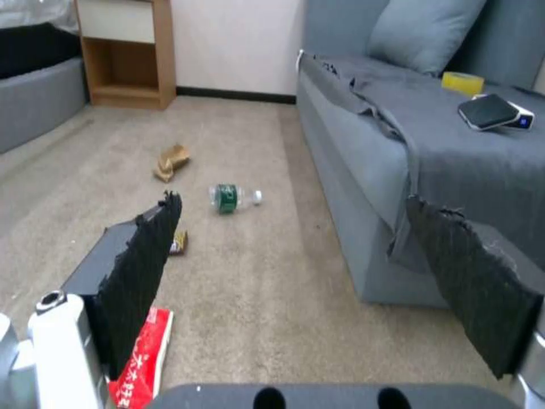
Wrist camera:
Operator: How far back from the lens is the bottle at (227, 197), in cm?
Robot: 84.1 centimetres
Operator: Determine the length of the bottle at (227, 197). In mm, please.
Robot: 170 millimetres
